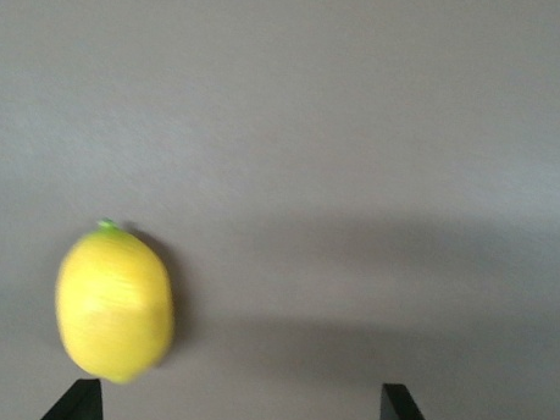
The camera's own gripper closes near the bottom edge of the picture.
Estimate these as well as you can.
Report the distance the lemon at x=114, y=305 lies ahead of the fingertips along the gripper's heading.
9.6 cm
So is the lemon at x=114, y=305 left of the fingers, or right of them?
left
